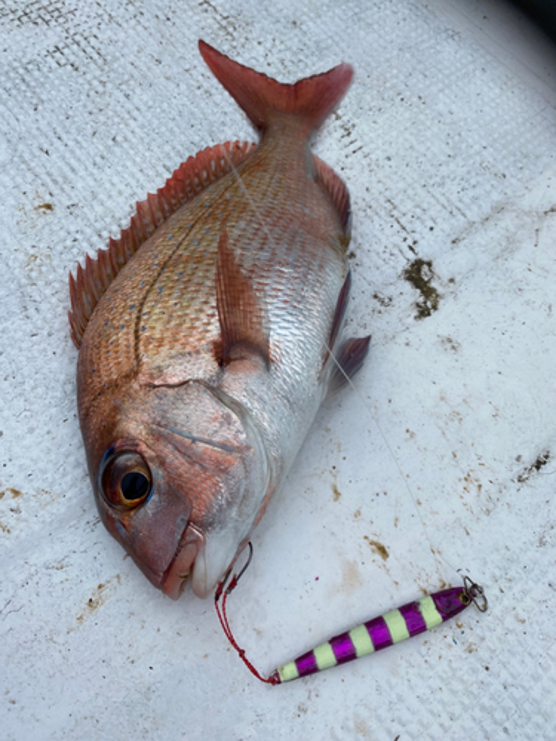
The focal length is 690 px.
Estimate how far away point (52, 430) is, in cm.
36.1
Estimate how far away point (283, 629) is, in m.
0.329
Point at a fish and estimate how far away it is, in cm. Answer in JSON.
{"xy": [215, 335], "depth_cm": 31.1}
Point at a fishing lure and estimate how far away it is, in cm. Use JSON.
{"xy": [363, 632], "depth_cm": 32.5}
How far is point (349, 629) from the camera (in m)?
0.330
